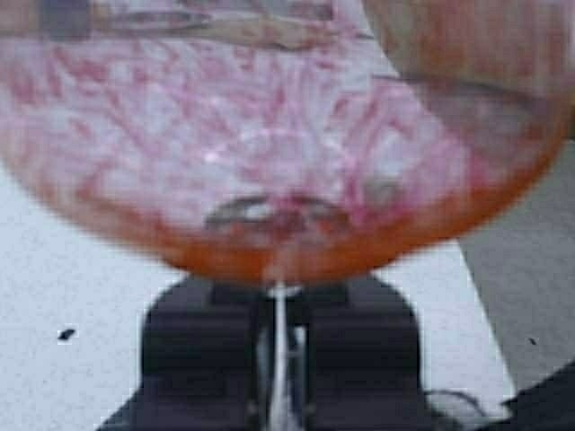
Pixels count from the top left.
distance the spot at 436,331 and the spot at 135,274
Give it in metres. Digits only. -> 0.193
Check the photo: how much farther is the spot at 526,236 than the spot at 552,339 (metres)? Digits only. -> 0.476
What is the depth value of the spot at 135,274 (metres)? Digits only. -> 0.388
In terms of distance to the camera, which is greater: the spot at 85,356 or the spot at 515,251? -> spot at 515,251
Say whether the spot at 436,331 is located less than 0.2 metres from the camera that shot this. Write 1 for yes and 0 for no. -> 0
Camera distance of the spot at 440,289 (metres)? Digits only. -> 0.390
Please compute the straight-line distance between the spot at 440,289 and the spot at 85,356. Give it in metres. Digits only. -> 0.222
